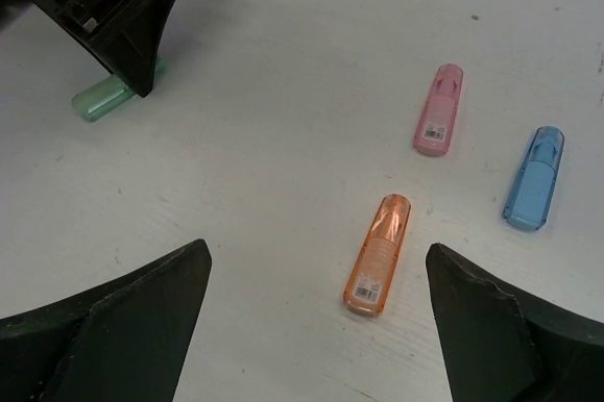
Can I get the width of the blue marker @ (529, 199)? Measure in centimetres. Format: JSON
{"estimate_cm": 2.4}
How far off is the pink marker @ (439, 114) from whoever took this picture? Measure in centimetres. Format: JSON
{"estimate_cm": 30.9}
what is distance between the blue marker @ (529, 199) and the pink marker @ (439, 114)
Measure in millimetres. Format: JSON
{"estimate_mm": 90}
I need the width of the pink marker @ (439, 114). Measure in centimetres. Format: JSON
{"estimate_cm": 2.4}
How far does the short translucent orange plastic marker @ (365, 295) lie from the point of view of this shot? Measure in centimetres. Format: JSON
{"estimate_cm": 25.5}
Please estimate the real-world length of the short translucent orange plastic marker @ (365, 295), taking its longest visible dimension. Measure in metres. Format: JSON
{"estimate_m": 0.085}
